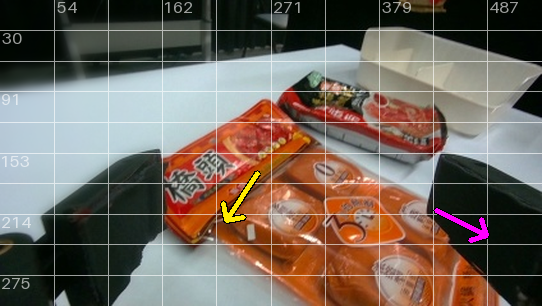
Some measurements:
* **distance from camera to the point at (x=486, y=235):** 0.069 metres
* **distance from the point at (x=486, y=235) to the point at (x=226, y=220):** 0.158 metres
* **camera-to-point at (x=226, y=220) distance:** 0.199 metres
